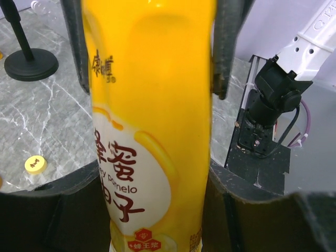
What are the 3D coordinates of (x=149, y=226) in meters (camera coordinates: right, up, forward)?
(-0.007, -0.040, 0.082)

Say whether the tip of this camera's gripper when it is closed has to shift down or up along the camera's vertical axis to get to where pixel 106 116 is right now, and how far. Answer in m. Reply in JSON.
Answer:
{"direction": "up", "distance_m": 0.021}

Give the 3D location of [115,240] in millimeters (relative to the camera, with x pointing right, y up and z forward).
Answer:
(-24, -53, 96)

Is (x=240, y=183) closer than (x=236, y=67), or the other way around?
(x=240, y=183)

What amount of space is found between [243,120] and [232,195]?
17.04 inches

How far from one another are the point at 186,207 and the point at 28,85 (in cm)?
49.3

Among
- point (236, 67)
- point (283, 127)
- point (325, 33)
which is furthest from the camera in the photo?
point (236, 67)

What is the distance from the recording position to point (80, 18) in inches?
2.64

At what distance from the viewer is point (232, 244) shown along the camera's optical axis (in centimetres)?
6.8

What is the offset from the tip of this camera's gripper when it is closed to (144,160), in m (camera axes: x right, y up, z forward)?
(-0.002, 0.007, -0.080)

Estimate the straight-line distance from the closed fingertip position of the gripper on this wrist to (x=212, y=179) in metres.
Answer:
0.065

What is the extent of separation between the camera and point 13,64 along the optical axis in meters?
0.455

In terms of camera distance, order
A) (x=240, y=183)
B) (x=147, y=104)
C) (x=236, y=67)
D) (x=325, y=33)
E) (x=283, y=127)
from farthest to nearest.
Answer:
(x=236, y=67) > (x=283, y=127) > (x=325, y=33) > (x=240, y=183) > (x=147, y=104)

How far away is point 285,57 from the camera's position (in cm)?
35.4

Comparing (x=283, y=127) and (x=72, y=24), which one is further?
(x=283, y=127)

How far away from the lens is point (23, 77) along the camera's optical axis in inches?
17.51

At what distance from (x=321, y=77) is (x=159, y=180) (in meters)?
0.769

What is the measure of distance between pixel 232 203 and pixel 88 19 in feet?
0.231

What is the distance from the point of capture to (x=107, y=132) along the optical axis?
7.0cm

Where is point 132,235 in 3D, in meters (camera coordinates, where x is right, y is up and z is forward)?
(-0.015, -0.046, 0.086)

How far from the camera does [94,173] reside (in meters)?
0.094

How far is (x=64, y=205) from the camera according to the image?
6.3 cm

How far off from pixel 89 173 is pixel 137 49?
0.207 feet

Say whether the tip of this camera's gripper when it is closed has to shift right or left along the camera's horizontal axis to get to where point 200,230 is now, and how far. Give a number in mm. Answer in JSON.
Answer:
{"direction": "right", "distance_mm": 21}

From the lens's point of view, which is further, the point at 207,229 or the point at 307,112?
the point at 307,112

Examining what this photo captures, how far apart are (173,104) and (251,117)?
1.470 feet

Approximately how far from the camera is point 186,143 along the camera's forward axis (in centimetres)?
6.9
